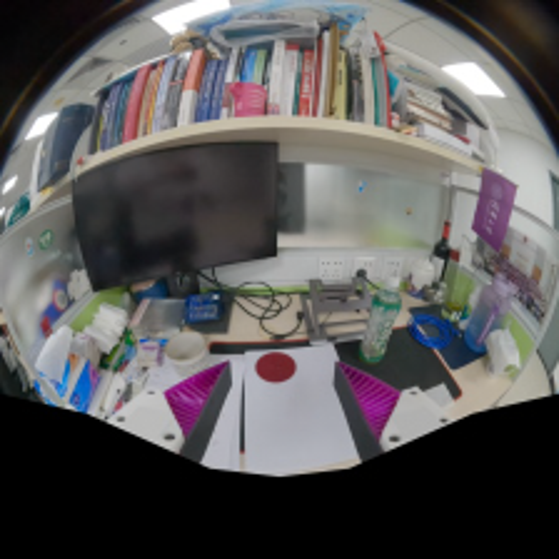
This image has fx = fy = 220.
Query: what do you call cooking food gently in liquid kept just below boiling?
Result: Simmering
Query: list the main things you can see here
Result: A monitor, a shelf of books, bottles, cables, a grey stand, papers and a purple pennant.
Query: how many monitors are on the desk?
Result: There is one monitor.
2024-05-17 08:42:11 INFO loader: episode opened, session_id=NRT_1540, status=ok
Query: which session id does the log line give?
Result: NRT_1540
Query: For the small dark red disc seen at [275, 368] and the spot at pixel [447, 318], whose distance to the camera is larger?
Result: The spot at pixel [447, 318] sits farther back.
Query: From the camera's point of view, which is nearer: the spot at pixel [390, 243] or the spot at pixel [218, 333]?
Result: That would be the spot at pixel [218, 333].
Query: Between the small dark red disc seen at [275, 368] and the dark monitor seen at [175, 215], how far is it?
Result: ~42.2cm
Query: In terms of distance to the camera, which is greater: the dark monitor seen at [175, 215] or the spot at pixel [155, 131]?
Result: the dark monitor seen at [175, 215]
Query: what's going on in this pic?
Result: A fisheye view of a cluttered office desk under a bookshelf, with two magenta gripper fingers reaching in over some white paper.
